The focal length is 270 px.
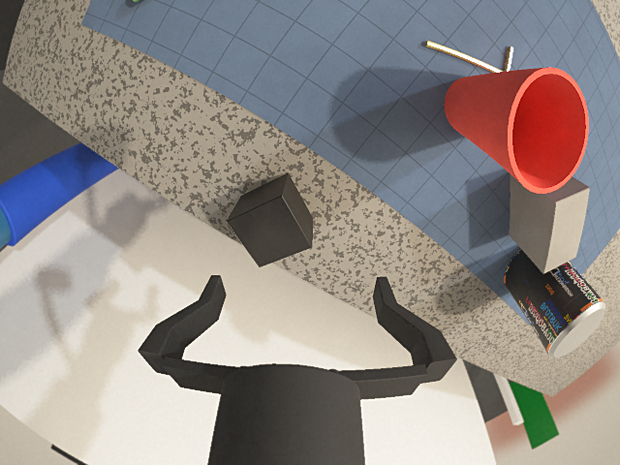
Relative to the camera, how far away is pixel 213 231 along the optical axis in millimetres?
691

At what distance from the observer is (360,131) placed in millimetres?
180

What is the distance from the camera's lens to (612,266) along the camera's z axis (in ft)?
0.820

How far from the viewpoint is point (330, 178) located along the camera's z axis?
0.656 ft

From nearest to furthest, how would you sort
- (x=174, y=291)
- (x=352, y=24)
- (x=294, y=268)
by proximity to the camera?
(x=352, y=24) → (x=294, y=268) → (x=174, y=291)

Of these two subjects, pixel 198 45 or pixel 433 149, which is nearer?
pixel 198 45

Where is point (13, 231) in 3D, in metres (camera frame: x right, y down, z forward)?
(-0.402, -0.002, 0.209)

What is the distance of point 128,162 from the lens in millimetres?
192

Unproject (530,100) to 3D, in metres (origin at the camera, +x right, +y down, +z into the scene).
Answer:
(0.139, -0.083, 0.117)

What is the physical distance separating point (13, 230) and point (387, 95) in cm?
46.5

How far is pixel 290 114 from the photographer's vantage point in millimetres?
175

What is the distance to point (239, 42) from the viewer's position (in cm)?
14.7

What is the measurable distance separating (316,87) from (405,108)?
6.4cm

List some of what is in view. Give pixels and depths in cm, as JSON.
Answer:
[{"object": "block", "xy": [548, 222], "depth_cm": 14.8}, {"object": "cube", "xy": [272, 221], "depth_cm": 17.1}, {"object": "cup", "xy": [537, 122], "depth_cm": 12.0}, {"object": "can", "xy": [554, 303], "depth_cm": 16.4}, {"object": "hex key", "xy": [472, 59], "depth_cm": 14.1}]

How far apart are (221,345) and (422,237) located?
0.415 meters

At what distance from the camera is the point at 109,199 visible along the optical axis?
1.701 ft

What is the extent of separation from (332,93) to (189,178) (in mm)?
128

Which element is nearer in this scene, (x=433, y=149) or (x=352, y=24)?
(x=352, y=24)
